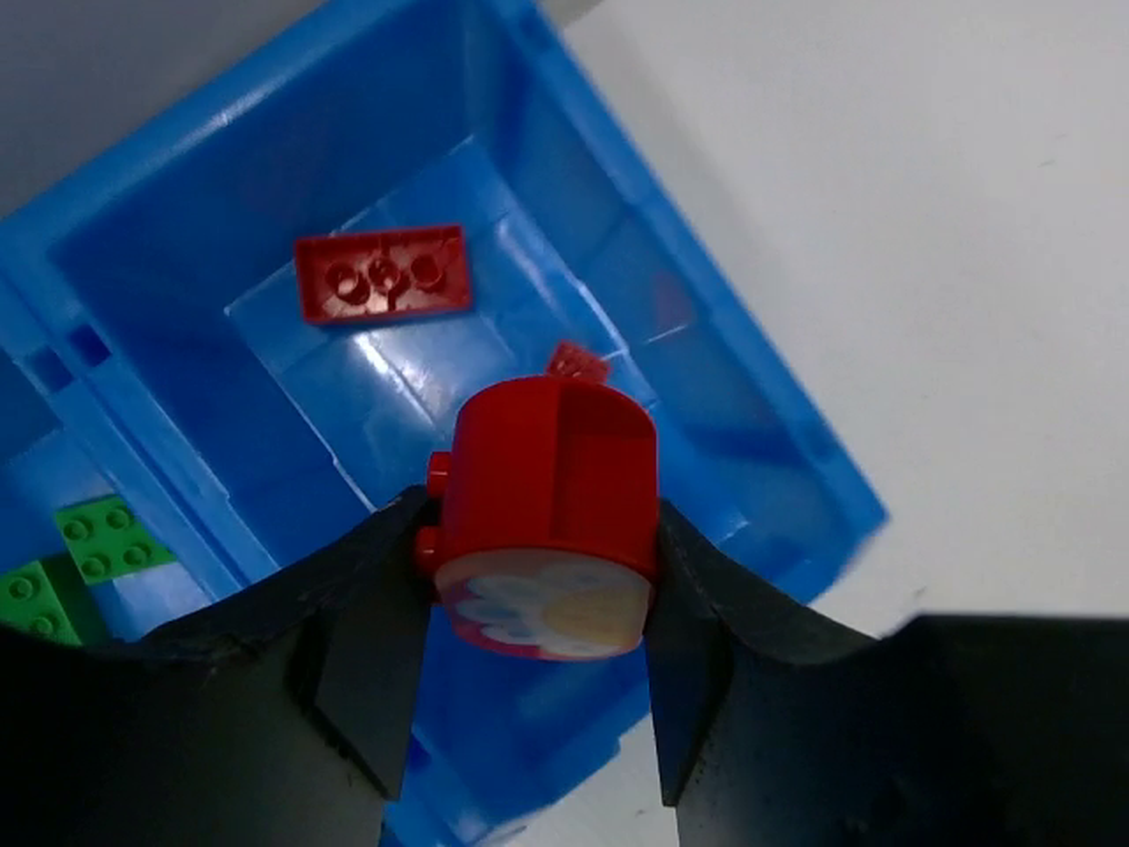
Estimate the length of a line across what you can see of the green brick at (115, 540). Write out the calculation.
Physical span ≈ 3.1 cm
Edge pixels: (102, 497), (125, 573)
Span in pixels = √((125 − 102)² + (573 − 497)²) = 79 px
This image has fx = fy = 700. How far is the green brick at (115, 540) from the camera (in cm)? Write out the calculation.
Distance from the camera = focal length × physical span / span in pixels = 700 × 3.1 / 79 = 27.5 cm
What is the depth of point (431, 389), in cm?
29.1
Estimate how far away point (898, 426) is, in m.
0.321
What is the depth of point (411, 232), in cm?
26.9
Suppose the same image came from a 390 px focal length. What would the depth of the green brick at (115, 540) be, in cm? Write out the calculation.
Distance from the camera = focal length × physical span / span in pixels = 390 × 3.1 / 79 = 15.3 cm
